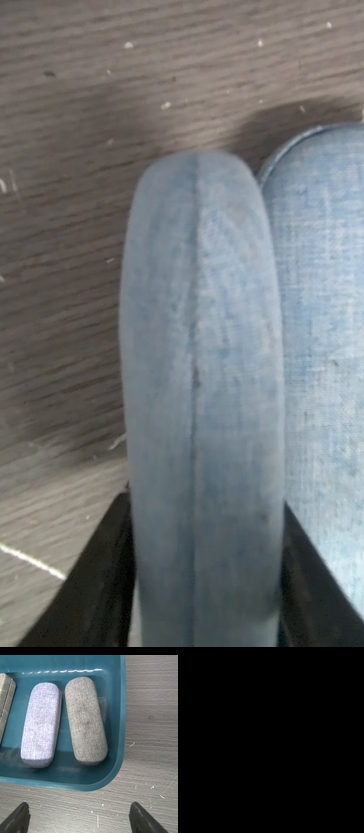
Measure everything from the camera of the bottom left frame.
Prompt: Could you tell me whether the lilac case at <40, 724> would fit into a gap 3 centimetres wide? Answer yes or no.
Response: No.

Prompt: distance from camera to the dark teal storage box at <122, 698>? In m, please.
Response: Maybe 0.178 metres.

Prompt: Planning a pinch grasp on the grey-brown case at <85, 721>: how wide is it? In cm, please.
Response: 5.6 centimetres, roughly.

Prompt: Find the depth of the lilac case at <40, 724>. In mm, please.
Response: Approximately 229 millimetres.

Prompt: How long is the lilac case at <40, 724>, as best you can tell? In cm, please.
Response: Best guess, 15.1 centimetres.

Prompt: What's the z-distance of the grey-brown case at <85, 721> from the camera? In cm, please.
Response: Somewhere near 21.2 centimetres.

